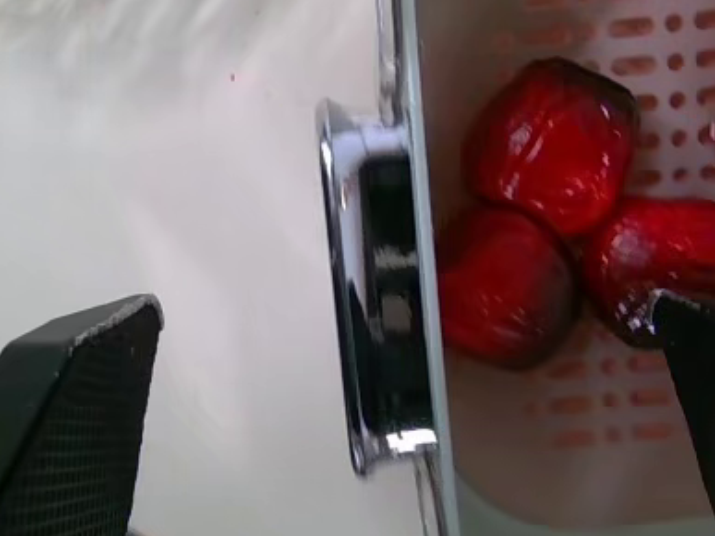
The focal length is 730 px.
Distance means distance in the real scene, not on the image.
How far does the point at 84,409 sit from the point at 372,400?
3.5 centimetres

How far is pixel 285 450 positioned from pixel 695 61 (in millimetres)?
121

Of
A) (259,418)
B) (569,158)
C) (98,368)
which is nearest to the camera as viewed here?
(98,368)

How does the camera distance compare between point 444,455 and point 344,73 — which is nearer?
point 444,455

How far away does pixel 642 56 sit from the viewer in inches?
5.65

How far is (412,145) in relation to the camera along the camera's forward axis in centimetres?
8.8

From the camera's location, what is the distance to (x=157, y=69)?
158 millimetres

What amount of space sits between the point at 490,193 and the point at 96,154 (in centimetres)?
8.7

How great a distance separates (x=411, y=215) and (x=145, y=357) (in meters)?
0.04

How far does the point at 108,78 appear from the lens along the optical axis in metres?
0.16

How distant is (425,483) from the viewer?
98 mm

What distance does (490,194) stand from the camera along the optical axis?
140 mm

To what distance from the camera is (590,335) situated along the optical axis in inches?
5.98

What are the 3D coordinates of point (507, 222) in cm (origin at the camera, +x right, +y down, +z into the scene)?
(2.8, -0.9, 13.8)

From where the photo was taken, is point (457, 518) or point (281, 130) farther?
point (281, 130)

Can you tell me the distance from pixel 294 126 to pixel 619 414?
93mm

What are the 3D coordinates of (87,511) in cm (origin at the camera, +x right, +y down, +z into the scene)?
(-2.7, 2.5, 7.2)

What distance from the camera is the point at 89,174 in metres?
0.16

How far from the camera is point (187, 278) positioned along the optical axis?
0.16m

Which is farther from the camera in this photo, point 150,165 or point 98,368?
point 150,165

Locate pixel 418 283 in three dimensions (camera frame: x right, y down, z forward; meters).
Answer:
(0.007, 0.002, 0.090)

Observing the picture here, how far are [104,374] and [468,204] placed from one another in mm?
88

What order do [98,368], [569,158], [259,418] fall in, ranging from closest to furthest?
1. [98,368]
2. [569,158]
3. [259,418]
